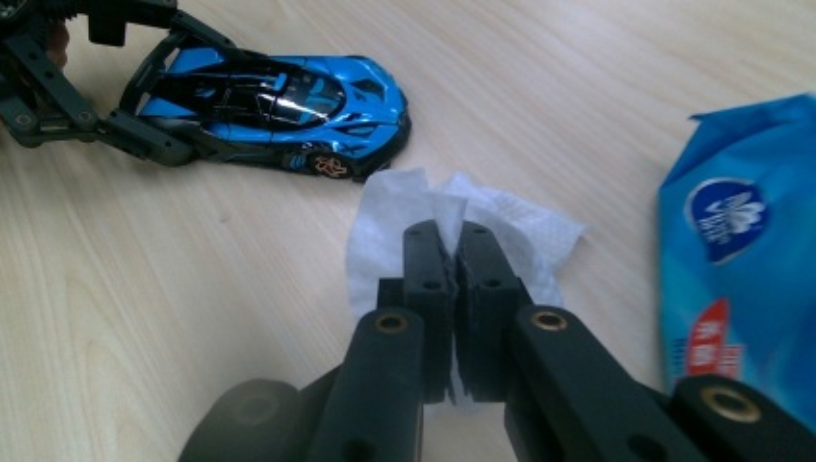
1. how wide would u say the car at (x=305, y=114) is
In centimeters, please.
6.0 cm
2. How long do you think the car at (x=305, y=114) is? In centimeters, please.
14.9 cm
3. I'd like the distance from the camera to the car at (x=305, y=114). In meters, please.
0.211 m
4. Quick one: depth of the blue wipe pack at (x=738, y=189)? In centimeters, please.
15.3 cm
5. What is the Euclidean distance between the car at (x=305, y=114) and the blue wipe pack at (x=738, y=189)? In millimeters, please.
188 mm
